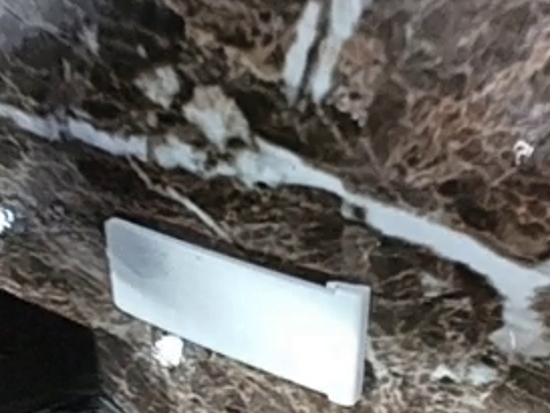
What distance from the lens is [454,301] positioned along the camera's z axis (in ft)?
0.372

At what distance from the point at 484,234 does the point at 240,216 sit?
0.047 metres

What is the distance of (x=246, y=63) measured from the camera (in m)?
0.117

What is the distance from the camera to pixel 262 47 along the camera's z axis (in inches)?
4.50

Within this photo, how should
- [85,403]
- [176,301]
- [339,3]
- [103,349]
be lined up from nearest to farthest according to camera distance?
[339,3], [85,403], [176,301], [103,349]

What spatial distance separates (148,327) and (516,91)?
0.104 m

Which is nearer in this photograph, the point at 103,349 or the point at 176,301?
the point at 176,301

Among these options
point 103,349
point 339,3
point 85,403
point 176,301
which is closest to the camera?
point 339,3

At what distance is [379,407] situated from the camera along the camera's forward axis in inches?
5.16

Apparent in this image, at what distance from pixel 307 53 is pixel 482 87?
1.16 inches

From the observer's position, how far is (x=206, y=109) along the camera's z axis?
0.126m

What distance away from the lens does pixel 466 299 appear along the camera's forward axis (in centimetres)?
11.2

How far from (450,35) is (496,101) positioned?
0.012 m

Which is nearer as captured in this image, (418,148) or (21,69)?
(418,148)

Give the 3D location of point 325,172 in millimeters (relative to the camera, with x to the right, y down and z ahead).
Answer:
(9, -6, 117)

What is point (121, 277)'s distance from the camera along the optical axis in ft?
0.518

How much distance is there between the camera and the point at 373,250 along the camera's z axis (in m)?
0.118

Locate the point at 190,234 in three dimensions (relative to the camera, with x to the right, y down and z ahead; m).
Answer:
(-0.017, 0.006, 0.141)

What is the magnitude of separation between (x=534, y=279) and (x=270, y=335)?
5.6cm

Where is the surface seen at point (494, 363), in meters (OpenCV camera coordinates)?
(0.038, 0.027, 0.113)

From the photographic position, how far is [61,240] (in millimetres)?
167

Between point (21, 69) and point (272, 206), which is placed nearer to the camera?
point (272, 206)
